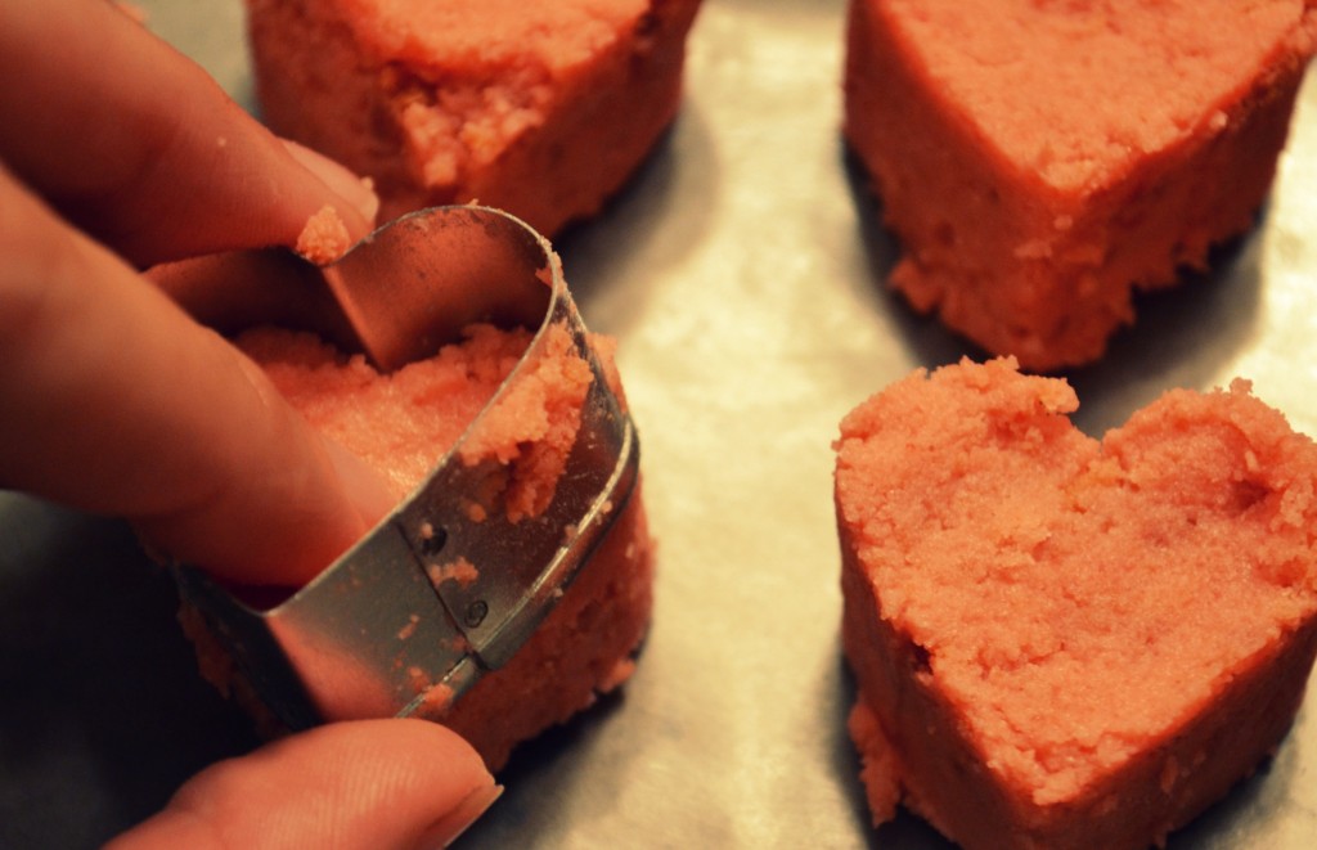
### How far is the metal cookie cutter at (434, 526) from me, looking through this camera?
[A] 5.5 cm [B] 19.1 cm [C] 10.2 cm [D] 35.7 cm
B

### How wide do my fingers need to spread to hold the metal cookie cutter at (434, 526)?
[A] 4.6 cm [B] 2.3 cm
A

